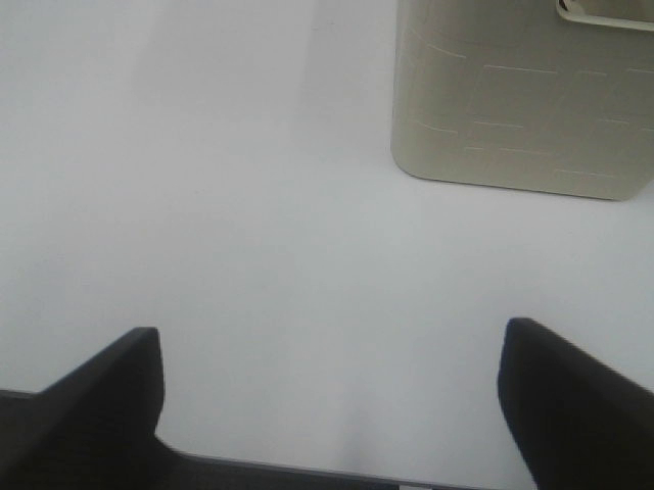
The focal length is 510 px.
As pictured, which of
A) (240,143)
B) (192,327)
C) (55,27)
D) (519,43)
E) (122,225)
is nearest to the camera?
(519,43)

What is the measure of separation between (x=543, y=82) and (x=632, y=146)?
0.316 feet

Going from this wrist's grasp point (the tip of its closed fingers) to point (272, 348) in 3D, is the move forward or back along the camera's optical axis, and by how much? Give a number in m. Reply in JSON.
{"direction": "forward", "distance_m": 0.222}

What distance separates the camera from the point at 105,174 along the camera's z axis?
418 mm

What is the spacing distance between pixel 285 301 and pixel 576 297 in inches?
8.36

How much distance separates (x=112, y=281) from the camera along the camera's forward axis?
1.193 feet

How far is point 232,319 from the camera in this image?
35.2cm

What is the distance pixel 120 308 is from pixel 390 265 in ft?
0.636

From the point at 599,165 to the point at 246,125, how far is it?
0.950 feet

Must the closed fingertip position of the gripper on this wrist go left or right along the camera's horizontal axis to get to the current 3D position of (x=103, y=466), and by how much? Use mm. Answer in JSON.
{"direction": "left", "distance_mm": 40}

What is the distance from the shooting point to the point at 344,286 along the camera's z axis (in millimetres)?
371

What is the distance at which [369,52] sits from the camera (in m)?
0.526

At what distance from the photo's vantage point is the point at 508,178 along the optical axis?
1.357 feet

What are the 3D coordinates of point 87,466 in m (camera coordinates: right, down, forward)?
(-0.040, 0.039, 0.085)

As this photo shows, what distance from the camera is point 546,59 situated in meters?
0.312

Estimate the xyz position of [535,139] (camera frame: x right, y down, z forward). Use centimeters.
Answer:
(15.1, -6.4, 37.2)

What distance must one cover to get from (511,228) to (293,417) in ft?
0.734

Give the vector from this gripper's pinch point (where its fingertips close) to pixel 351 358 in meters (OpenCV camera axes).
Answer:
(0.016, 0.056, 0.221)

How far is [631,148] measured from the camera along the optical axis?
37.0 centimetres

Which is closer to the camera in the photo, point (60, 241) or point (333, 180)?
point (60, 241)

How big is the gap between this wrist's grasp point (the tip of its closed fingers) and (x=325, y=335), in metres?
0.233

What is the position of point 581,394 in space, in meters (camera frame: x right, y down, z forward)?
(0.043, 0.028, 0.087)

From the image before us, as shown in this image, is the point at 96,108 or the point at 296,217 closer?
the point at 296,217

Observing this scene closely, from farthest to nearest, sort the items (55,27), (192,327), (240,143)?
(55,27), (240,143), (192,327)

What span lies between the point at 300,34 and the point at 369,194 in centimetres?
21.7

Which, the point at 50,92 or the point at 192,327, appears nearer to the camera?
the point at 192,327

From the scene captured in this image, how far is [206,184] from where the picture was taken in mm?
418
